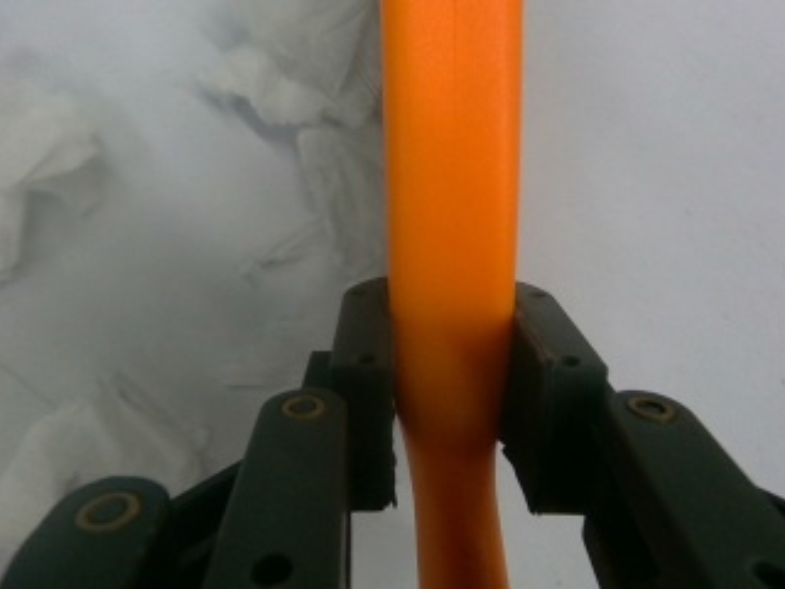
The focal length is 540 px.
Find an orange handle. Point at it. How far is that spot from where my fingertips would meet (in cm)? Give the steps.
Where the fingertips would meet: pixel (438, 324), depth ≈ 11.2 cm
Orange handle: pixel (450, 38), depth ≈ 7.7 cm
Forward = object depth − fingertip depth = 7.7 − 11.2 = -3.5 cm
Right of the fingertips ≈ -0.1 cm
Down from the fingertips ≈ -4.4 cm
Straight-line distance = √(forward² + right² + down²) = √((-3.5)² + (-0.1)² + (-4.4)²) = 5.6 cm
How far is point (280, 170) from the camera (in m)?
0.148
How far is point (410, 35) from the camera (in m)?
0.078
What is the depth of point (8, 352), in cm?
14.1
